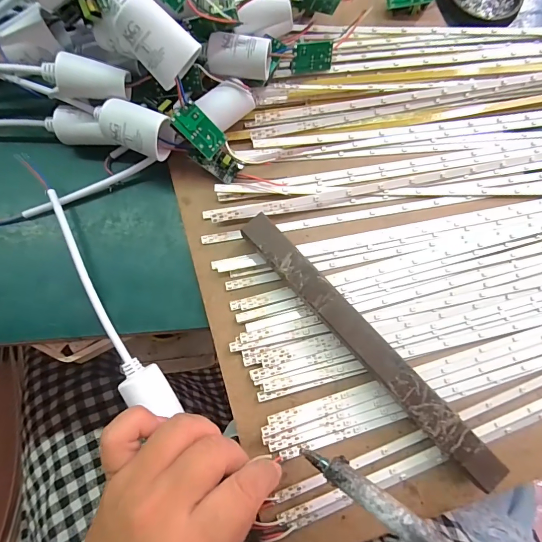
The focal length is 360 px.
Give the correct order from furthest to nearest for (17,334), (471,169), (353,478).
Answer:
(471,169)
(17,334)
(353,478)

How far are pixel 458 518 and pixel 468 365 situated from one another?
194mm

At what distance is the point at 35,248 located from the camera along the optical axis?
25.9cm

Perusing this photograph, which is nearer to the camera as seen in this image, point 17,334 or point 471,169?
point 17,334

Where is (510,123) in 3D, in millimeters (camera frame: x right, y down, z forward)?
(194, -120, 292)

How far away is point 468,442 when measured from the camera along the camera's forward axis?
0.216 meters

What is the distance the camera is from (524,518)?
13.73 inches

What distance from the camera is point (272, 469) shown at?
202 millimetres

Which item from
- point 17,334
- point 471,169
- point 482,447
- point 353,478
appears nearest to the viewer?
point 353,478

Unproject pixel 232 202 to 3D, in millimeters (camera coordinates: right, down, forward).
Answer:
(-29, -51, 268)

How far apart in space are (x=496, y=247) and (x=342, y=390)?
0.153 metres

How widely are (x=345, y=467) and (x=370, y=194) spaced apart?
183mm

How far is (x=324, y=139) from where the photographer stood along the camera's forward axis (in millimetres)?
274

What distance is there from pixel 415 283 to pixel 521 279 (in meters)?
0.076

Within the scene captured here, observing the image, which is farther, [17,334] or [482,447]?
[17,334]

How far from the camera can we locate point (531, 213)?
0.272m

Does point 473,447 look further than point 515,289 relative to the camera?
No

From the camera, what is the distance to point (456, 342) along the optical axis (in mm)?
247

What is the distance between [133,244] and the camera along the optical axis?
26.2cm

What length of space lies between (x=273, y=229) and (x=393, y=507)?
0.168m

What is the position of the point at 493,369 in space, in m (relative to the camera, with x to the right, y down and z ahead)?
(0.151, 0.066, 0.244)

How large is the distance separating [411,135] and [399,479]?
0.247 metres

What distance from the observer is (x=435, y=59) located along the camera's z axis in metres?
0.299
